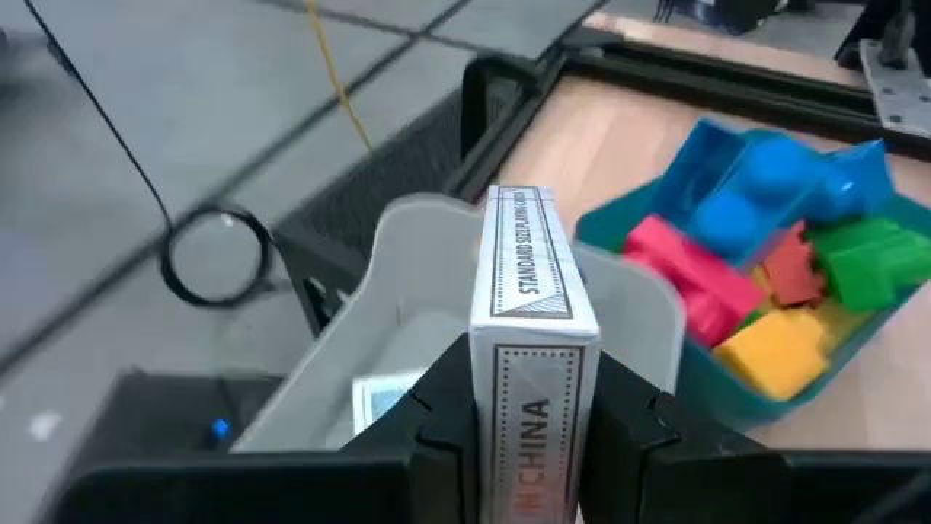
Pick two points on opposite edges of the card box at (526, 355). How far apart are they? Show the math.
Physical span ≈ 1.9 cm
Opposite edges: (470, 355), (598, 355)
Span in the image = 598 - 470 = 128 px
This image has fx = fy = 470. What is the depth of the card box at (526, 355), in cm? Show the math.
Distance from the camera = focal length × physical span / span in the image = 470 × 1.9 / 128 = 7.0 cm
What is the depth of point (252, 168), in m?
1.715
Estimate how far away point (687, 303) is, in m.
0.208
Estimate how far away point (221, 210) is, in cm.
137.3
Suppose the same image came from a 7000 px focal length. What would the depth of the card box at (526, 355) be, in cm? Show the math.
Distance from the camera = focal length × physical span / span in the image = 7000 × 1.9 / 128 = 103.9 cm
